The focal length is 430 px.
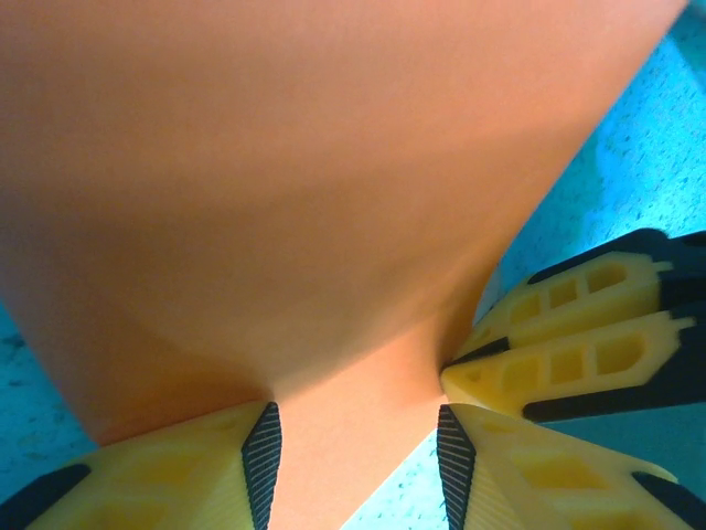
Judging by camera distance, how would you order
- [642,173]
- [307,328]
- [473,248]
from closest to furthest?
[307,328]
[473,248]
[642,173]

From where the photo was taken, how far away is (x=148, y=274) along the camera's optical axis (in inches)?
2.60

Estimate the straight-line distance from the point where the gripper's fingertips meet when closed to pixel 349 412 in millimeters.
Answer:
18

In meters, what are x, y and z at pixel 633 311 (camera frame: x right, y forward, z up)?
(0.070, 0.106, -0.012)

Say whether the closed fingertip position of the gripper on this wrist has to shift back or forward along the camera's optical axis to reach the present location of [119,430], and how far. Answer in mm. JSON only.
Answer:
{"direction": "back", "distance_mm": 19}

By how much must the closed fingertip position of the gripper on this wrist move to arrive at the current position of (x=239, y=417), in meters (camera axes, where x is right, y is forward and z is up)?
(-0.022, -0.013, 0.006)

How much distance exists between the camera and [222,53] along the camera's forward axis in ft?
0.203

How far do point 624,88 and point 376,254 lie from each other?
123mm

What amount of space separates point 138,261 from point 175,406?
1.19 inches

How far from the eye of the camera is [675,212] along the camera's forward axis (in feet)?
0.719

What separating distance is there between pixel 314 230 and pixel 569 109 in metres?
0.098

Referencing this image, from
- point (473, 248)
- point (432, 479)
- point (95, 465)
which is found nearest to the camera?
point (95, 465)

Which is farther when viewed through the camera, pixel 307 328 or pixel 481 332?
pixel 481 332

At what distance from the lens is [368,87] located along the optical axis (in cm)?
8.0

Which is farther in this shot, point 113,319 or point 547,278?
point 547,278

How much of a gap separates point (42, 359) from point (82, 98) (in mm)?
39

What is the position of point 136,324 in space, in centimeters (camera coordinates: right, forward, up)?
(-3.4, 6.8, -0.9)

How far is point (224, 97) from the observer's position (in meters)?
0.064

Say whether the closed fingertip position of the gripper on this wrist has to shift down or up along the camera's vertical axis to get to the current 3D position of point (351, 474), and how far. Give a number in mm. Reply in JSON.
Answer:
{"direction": "down", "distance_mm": 24}

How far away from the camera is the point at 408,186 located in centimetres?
9.7

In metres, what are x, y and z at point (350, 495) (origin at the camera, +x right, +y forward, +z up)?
(-0.001, 0.121, -0.065)

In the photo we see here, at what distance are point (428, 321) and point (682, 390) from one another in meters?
0.057

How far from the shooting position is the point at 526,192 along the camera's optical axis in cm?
13.3

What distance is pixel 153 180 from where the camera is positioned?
6.2 cm

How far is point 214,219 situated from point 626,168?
169 mm

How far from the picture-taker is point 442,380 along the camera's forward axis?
128 millimetres

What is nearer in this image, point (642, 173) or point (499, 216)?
point (499, 216)
